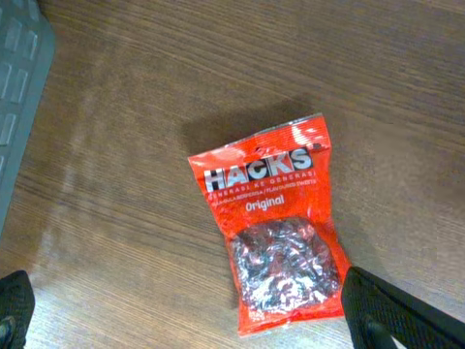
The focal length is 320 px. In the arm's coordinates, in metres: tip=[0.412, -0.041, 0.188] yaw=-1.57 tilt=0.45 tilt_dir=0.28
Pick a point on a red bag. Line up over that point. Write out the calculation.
Red bag: at (263, 174)
Going straight down, the gripper lands at: (215, 210)
Offset right in the picture: about 0.038 m
Offset up in the picture: about 0.031 m
Picture right, in the arm's axes = (cos(yaw), sin(yaw)) = (cos(-1.57), sin(-1.57)) = (0.001, -1.000)
Picture up, in the arm's axes = (-sin(yaw), cos(yaw)) = (1.000, 0.001)
Move = offset right * picture right + offset up * picture up = 0.038 * (0.001, -1.000) + 0.031 * (1.000, 0.001) = (0.031, -0.038) m
Goal = tip + move = (0.412, -0.041) + (0.031, -0.038) = (0.443, -0.079) m
Distance to move = sqrt(0.031^2 + (-0.038)^2) = 0.049 m
Lined up before the move (within 0.02 m)? 0.049 >= 0.02, so no
